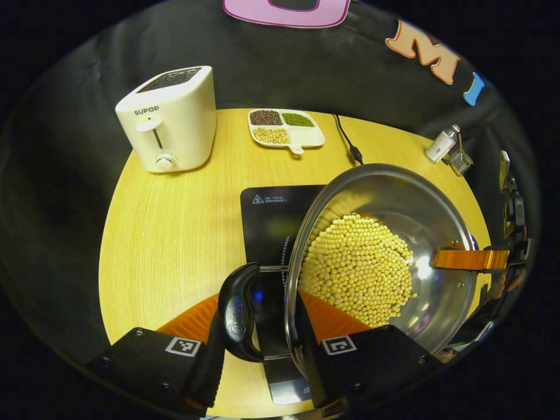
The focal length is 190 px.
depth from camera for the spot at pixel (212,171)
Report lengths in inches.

11.0

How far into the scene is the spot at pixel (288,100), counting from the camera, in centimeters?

39.5

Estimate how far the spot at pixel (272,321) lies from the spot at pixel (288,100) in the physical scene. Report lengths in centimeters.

50.6

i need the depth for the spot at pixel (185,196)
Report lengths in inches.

9.7

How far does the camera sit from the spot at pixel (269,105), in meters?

0.406

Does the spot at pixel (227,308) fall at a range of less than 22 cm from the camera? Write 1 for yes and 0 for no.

1

